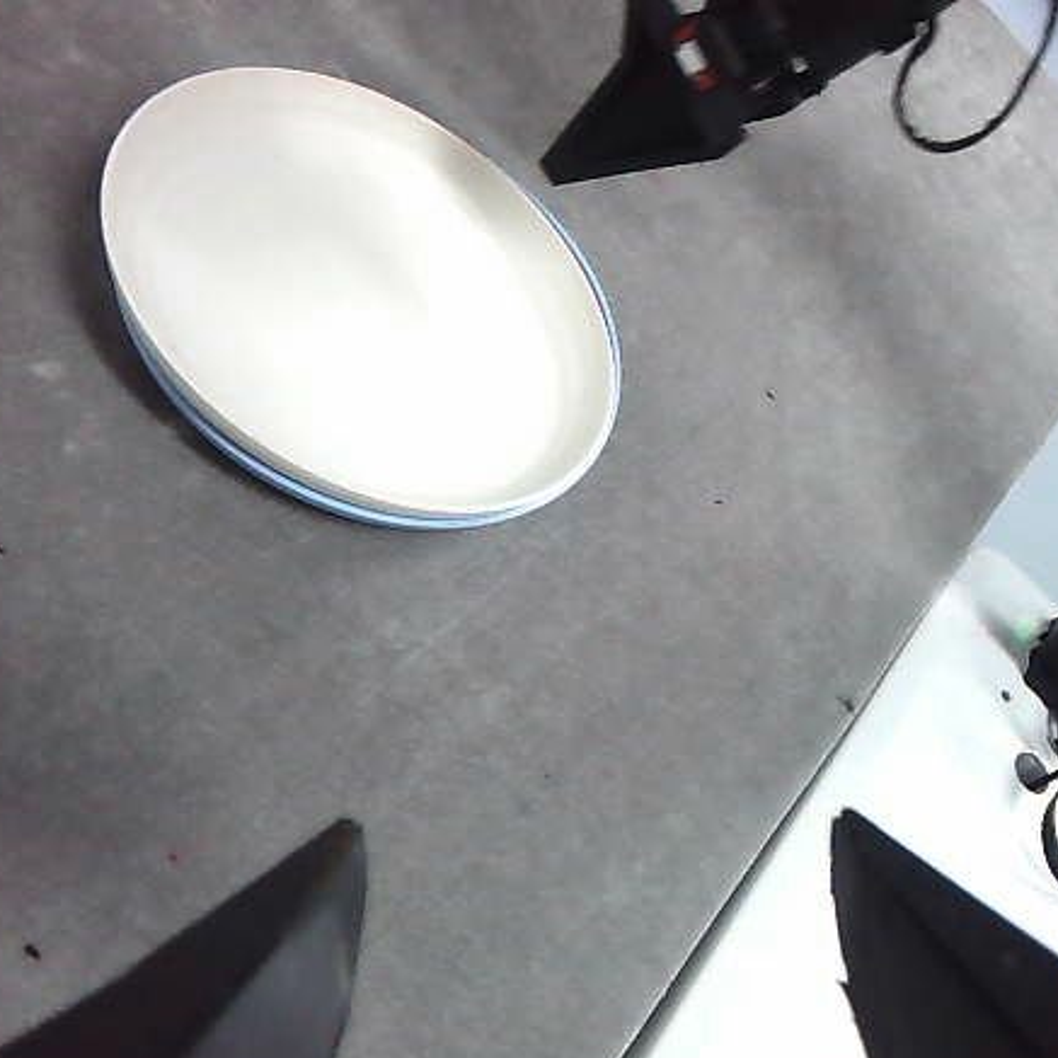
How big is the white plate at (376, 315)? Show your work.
Physical size ≈ 20.5 cm
Opposite edges: (104, 168), (608, 427)
Apparent size = √((608 − 104)² + (427 − 168)²) = 567 px
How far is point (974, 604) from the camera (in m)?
0.551
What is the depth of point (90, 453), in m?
0.369
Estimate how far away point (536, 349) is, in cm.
47.5
